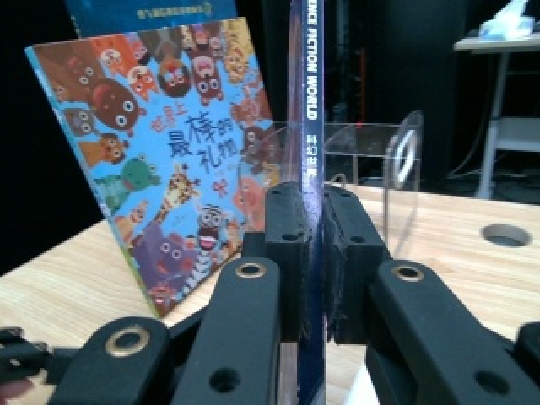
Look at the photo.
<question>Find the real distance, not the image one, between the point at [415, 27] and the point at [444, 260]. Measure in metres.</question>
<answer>About 1.506 m.</answer>
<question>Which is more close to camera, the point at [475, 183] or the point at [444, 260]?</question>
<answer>The point at [444, 260].</answer>
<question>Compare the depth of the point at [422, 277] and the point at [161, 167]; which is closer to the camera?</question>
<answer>The point at [422, 277].</answer>
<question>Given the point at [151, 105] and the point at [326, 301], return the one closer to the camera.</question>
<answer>The point at [326, 301].</answer>
